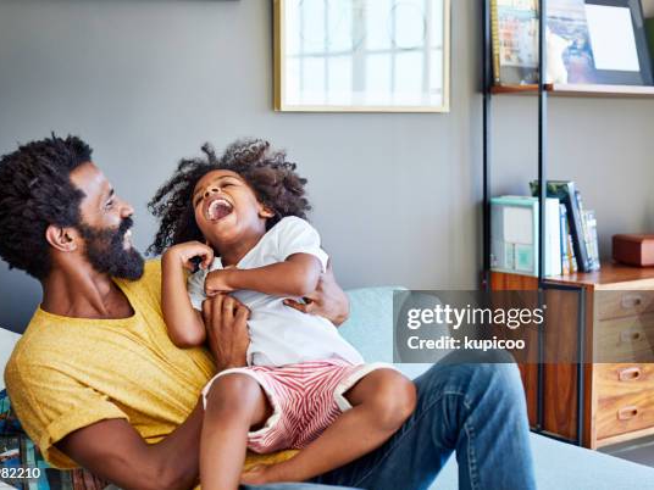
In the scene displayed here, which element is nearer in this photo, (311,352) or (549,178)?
(311,352)

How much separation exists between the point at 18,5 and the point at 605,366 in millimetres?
1968

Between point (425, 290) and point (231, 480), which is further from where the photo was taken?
point (425, 290)

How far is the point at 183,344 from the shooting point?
1.88 m

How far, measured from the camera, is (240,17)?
2638 mm

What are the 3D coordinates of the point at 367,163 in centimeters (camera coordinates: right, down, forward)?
(12, -24, 291)

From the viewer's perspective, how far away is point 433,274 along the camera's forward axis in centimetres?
309

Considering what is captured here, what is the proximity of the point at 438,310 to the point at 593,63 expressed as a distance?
40.1 inches

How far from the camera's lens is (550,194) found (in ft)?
10.2

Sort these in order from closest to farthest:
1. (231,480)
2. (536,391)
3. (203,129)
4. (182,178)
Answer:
(231,480), (182,178), (203,129), (536,391)

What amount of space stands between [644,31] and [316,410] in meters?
2.34

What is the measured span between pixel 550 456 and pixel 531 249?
91 cm

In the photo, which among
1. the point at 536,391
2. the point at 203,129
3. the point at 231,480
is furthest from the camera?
the point at 536,391

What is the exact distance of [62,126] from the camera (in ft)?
7.90

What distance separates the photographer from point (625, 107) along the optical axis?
11.5ft

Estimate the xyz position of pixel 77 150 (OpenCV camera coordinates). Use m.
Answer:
(-0.48, -0.18, 1.87)

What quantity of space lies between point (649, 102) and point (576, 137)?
1.30 ft

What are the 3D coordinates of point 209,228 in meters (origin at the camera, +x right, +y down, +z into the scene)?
(-0.24, -0.03, 1.96)

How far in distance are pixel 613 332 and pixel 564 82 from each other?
2.64ft

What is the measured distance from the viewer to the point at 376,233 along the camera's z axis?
2953 millimetres

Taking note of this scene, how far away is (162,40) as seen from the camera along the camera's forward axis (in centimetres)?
252

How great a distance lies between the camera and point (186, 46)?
8.41ft
